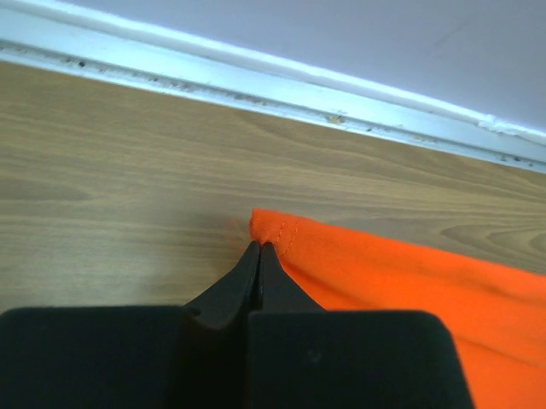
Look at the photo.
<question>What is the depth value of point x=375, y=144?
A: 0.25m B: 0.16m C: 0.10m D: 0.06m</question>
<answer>A</answer>
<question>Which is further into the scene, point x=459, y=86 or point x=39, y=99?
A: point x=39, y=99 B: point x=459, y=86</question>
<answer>B</answer>
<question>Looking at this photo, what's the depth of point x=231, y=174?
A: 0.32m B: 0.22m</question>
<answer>B</answer>
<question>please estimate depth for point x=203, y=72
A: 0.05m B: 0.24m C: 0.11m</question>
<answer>B</answer>
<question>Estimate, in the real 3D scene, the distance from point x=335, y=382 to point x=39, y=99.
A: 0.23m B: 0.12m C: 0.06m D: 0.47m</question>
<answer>A</answer>
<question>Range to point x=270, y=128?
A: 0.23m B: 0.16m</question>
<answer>A</answer>
